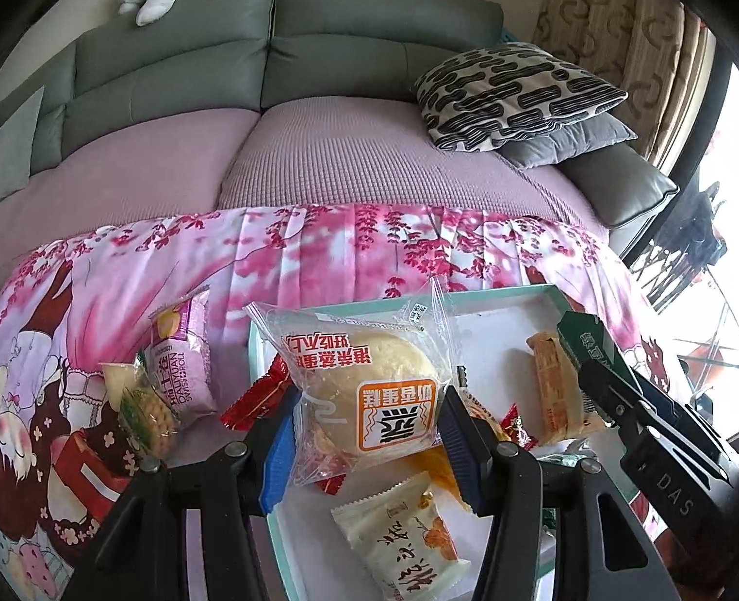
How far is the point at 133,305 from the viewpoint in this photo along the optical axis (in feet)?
0.715

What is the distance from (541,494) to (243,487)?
75 millimetres

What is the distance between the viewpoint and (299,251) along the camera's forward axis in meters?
0.281

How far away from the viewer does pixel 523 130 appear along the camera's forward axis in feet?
1.402

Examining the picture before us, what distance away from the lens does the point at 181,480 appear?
6.0 cm

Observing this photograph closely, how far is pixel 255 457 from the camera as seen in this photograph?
70 millimetres

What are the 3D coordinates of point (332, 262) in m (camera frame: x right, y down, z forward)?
(-0.034, -0.035, 0.273)

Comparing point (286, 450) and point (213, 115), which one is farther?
point (213, 115)

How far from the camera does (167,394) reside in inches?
6.17

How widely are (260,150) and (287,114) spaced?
22.0 cm

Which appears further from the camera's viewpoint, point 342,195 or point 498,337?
point 342,195

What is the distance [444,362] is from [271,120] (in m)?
0.676

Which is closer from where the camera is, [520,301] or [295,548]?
[295,548]

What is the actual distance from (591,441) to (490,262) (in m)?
0.217

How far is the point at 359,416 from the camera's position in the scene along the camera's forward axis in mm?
94

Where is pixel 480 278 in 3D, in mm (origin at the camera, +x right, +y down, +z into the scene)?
(116, -23, 296)

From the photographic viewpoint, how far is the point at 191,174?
398 millimetres

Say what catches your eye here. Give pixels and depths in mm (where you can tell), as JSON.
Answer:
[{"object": "round pale-yellow bun", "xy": [364, 395], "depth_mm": 93}, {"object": "orange-wrapped bar", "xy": [558, 390], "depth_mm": 193}, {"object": "pink cherry-blossom cartoon cloth", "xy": [102, 293]}, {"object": "pink Swiss-roll wrapper", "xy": [182, 365], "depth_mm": 164}]
